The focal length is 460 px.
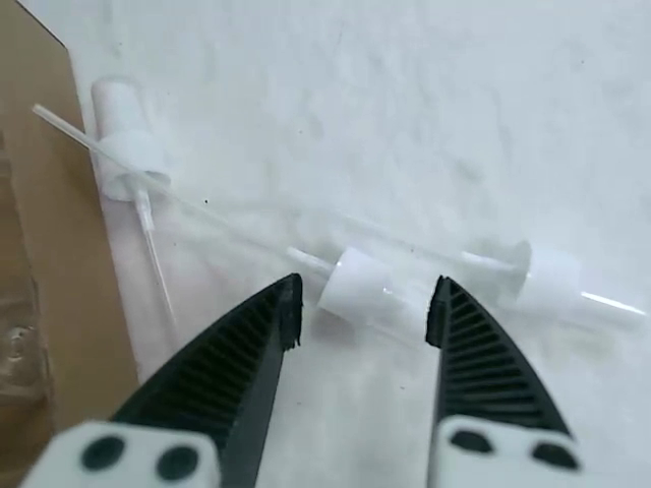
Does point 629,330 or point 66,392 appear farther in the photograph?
point 629,330

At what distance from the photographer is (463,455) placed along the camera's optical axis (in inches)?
2.87

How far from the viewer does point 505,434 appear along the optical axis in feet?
0.26

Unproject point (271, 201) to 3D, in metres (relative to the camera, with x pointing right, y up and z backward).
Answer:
(-0.027, 0.017, -0.185)

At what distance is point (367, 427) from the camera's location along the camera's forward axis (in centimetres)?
16.3

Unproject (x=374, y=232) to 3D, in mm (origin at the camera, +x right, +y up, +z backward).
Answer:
(15, 5, -178)

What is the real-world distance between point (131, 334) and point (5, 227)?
7.7 cm

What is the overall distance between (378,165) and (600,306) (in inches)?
3.65

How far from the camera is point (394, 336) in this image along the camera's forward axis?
16.8cm

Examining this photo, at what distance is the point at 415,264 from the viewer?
17.3 centimetres

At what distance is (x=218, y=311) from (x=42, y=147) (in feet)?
0.27

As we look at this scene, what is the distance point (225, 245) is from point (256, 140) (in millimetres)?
46

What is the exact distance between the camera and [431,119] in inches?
7.34

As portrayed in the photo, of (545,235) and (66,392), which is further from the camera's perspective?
(545,235)

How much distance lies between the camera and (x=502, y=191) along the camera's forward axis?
17.7 cm

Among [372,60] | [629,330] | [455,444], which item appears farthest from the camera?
[372,60]

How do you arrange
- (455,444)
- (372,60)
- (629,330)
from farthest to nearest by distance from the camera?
1. (372,60)
2. (629,330)
3. (455,444)

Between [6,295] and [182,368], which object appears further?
[6,295]

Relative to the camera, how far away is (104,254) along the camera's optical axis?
6.97 inches

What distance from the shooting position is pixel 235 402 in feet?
0.30

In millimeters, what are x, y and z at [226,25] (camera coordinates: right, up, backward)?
(-51, 100, -211)

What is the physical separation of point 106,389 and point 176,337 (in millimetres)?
33

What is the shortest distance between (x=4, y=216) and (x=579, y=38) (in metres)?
0.25
